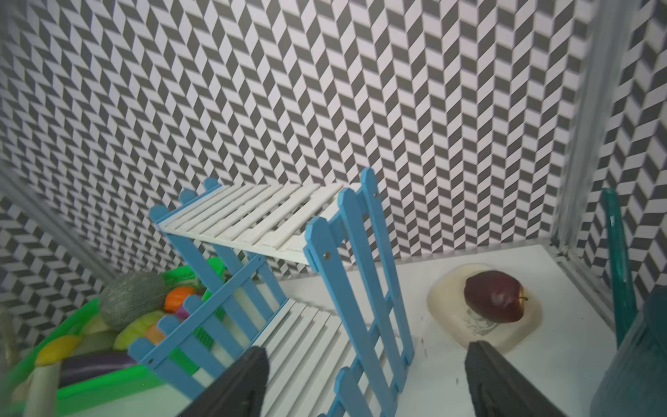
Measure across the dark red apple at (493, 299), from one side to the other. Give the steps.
Actual size ≈ 7.0 cm
Edges: (488, 319), (501, 272)
Apparent size = √((501 − 488)² + (319 − 272)²) = 49 px
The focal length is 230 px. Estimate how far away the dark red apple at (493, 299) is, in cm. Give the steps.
Distance = focal length × actual size ÷ apparent size = 230 × 7.0 ÷ 49 = 32.9 cm
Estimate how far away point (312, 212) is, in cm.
21.5
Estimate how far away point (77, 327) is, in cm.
54.5
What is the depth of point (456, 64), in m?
0.341
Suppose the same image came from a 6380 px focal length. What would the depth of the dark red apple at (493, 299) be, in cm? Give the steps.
Distance = focal length × actual size ÷ apparent size = 6380 × 7.0 ÷ 49 = 911.4 cm
